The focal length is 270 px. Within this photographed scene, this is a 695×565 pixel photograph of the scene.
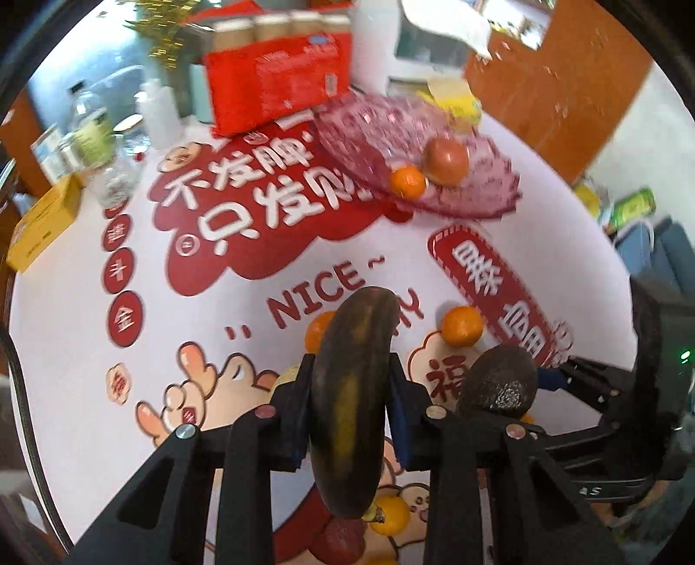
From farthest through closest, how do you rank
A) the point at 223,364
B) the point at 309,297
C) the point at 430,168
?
the point at 430,168 → the point at 309,297 → the point at 223,364

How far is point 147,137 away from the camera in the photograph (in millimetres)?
293

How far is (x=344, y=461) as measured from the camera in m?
0.078

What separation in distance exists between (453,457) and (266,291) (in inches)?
8.20

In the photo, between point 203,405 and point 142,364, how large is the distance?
0.075 meters

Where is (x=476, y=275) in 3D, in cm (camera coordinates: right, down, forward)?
(14.6, -2.2, 27.3)

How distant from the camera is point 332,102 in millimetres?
286

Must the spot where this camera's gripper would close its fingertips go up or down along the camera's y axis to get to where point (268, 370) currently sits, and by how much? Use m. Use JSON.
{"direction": "down", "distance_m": 0.027}

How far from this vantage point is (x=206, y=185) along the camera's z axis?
0.285m

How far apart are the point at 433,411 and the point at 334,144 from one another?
0.299 m

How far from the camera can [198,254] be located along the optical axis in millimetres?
242

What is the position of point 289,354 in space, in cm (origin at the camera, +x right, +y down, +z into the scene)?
(-4.6, 4.9, 21.3)

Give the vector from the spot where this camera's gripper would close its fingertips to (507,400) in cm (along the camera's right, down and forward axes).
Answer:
(10.7, 3.5, 1.3)

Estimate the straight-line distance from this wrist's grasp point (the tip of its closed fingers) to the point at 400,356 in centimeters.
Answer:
10.6

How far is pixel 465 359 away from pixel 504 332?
0.200ft

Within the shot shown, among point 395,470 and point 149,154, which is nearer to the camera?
point 395,470

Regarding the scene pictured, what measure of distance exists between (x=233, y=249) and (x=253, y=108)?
239mm

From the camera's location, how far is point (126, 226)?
247 mm

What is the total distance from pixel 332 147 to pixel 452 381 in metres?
0.268

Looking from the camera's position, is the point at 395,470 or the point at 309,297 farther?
the point at 309,297

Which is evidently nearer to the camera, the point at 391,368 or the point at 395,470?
the point at 391,368

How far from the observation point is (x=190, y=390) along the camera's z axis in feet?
0.612

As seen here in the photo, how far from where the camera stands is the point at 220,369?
19.9 centimetres

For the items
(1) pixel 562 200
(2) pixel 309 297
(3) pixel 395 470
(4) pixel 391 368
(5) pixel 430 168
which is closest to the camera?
(4) pixel 391 368

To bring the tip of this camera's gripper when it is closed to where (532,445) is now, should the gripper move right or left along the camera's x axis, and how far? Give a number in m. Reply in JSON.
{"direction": "right", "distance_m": 0.057}

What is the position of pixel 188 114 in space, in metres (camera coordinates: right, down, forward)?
(-0.311, -0.358, 0.370)

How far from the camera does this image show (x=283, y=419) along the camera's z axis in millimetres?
78
